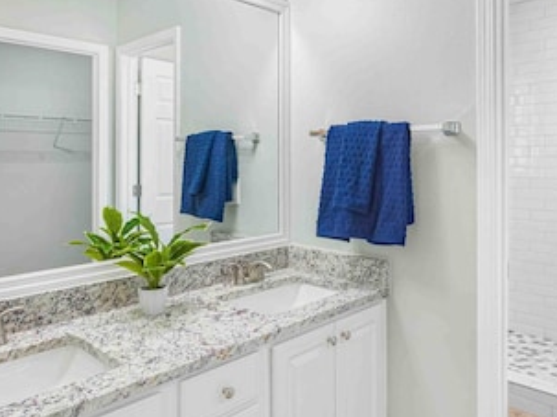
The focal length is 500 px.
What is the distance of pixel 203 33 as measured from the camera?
199 cm

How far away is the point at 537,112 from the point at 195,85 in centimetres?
244

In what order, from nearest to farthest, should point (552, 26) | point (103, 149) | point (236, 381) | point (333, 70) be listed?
point (236, 381), point (103, 149), point (333, 70), point (552, 26)

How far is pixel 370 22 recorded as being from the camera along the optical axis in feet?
6.35

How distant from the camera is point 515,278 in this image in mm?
3438

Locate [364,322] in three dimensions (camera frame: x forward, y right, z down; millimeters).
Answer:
(1911, 339, 428)

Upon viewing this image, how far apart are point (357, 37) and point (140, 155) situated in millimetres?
967

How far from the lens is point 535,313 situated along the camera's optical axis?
334 centimetres

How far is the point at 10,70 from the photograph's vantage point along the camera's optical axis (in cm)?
155

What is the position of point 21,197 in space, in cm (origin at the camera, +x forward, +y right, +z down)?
(161, -76, -4)

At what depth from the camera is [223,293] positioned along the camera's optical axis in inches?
77.9

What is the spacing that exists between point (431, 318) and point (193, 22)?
4.76 feet

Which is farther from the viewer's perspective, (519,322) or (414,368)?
(519,322)

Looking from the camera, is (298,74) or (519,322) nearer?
(298,74)

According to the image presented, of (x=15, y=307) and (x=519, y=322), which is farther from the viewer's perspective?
(x=519, y=322)

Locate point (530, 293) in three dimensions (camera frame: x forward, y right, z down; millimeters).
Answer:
(3366, 1768, 586)

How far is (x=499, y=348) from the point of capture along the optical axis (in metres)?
1.66

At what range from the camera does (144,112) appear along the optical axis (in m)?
1.86

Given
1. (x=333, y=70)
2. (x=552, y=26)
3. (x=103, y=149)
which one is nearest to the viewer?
(x=103, y=149)

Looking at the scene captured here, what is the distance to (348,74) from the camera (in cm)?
204

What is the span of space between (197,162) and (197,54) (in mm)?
430

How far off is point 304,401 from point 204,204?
2.79 feet

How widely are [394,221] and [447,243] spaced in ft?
0.68
